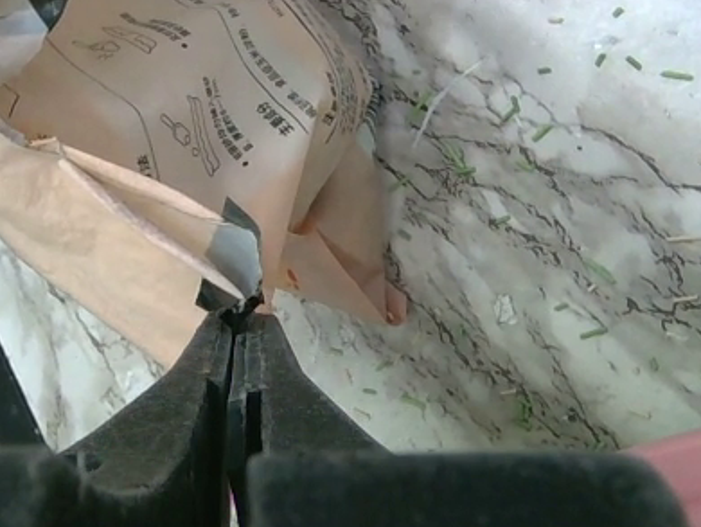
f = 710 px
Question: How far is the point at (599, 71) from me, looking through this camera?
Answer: ~24.7 centimetres

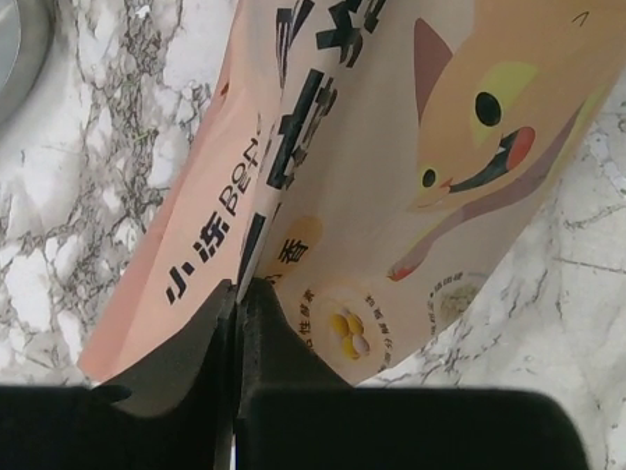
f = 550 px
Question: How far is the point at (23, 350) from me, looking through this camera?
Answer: ~37.3 centimetres

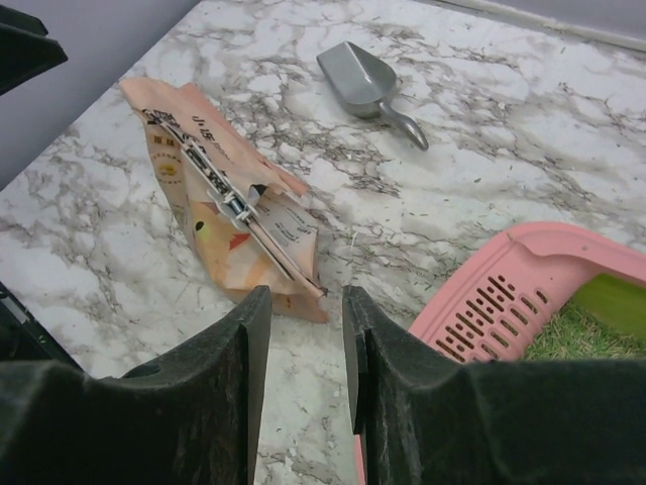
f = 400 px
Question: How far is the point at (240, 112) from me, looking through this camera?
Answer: ~59.0 centimetres

